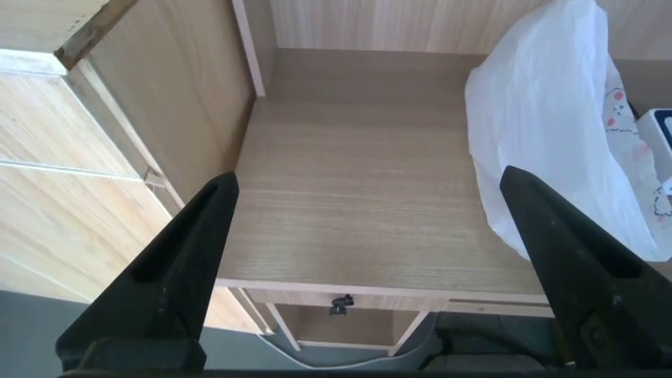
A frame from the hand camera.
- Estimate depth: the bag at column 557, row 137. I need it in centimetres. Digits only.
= 35.2
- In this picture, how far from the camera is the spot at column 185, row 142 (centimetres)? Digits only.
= 39.8
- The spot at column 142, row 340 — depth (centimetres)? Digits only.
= 6.8
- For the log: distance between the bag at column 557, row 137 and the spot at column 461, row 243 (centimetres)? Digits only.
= 15.5
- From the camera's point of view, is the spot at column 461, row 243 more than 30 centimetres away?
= Yes
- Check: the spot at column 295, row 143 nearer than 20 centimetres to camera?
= No
